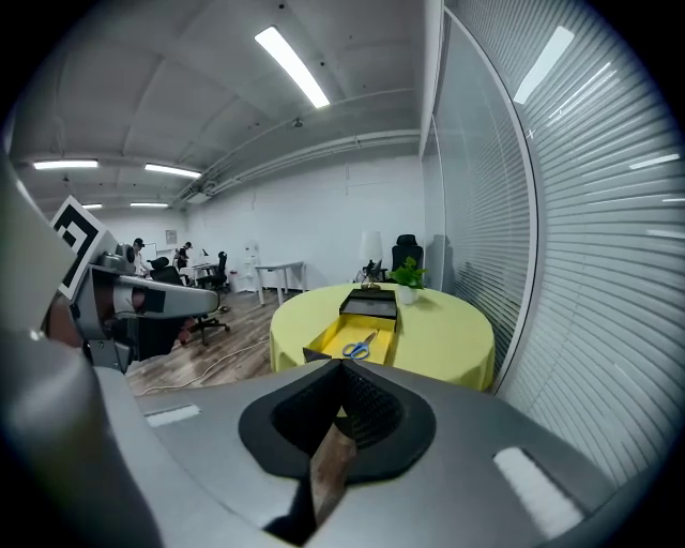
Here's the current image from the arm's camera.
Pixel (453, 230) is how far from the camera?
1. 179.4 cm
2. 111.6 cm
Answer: 2.
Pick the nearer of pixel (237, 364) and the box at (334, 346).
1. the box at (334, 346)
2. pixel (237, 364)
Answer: 1.
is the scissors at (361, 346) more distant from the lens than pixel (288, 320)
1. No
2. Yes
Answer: 1.
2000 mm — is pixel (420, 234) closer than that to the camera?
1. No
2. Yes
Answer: 1.
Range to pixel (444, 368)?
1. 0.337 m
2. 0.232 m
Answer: 1.
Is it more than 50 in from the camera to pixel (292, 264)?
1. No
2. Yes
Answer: 2.
